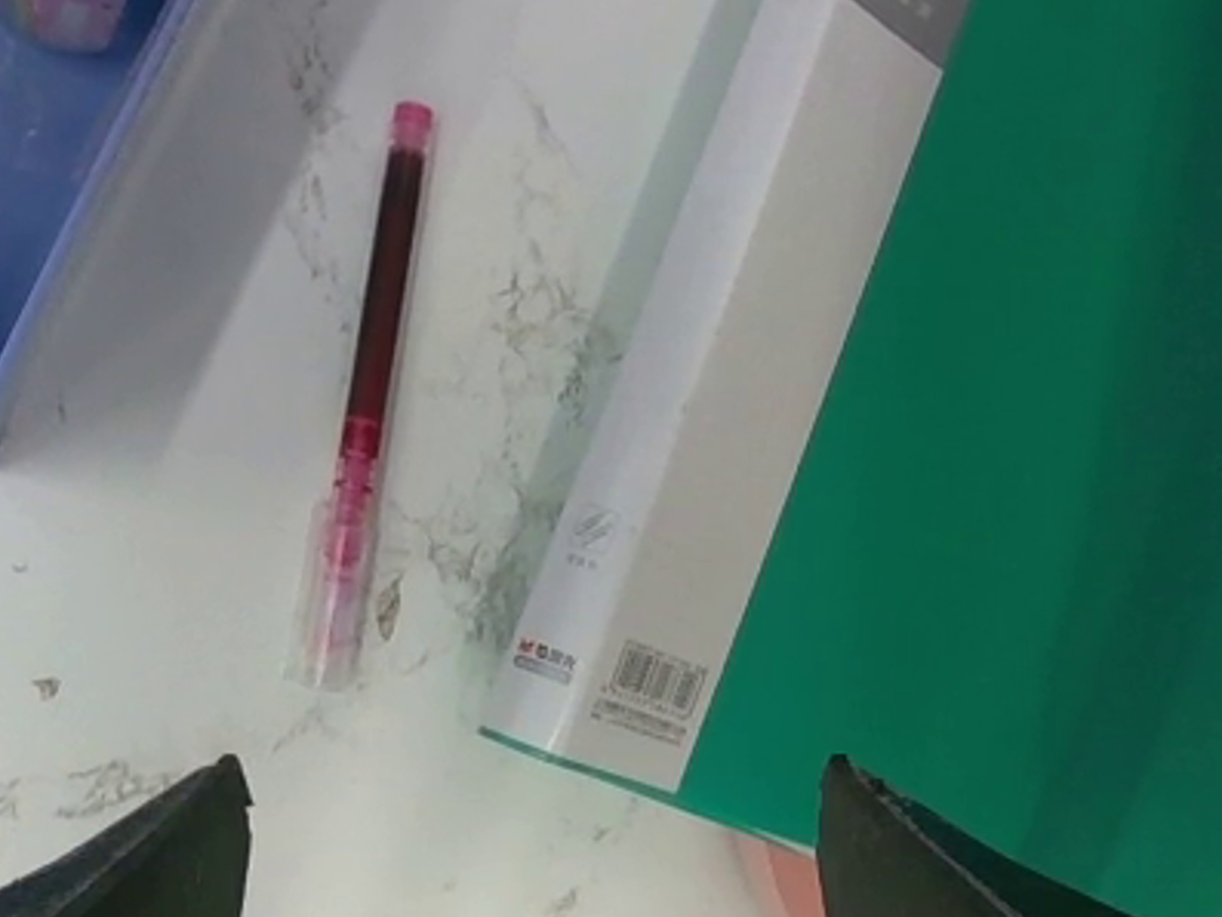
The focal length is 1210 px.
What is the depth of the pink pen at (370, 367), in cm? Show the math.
Real size ≈ 14.2 cm
Opposite edges: (322, 687), (411, 103)
Apparent size = √((411 − 322)² + (687 − 103)²) = 591 px
Depth = focal length × real size / apparent size = 1210 × 14.2 / 591 = 29.1 cm
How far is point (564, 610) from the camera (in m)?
0.274
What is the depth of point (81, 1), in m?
0.231
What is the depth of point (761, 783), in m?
0.295
